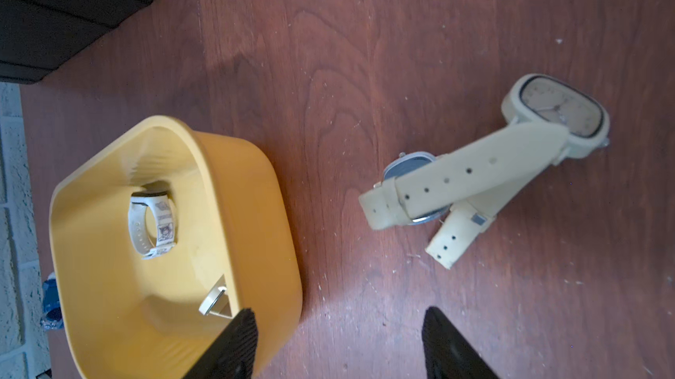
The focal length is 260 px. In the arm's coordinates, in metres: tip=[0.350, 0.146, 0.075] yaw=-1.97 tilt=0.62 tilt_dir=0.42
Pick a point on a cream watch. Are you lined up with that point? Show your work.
Cream watch: pixel (485, 179)
Spot straight below the gripper: (396, 263)
Offset right in the picture ~ 0.043 m
Offset up in the picture ~ 0.051 m
Picture right, in the arm's axes = (cos(yaw), sin(yaw)) = (cos(-1.97), sin(-1.97)) = (-0.389, -0.921)
Picture up, in the arm's axes = (-sin(yaw), cos(yaw)) = (0.921, -0.389)
Move = offset right * picture right + offset up * picture up = 0.043 * (-0.389, -0.921) + 0.051 * (0.921, -0.389) = (0.030, -0.059) m
Goal = tip + move = (0.350, 0.146) + (0.030, -0.059) = (0.380, 0.087) m
Distance to move = sqrt(0.030**2 + (-0.059)**2) = 0.066 m
Lined up (within 0.02 m)? 0.066 >= 0.02, so no
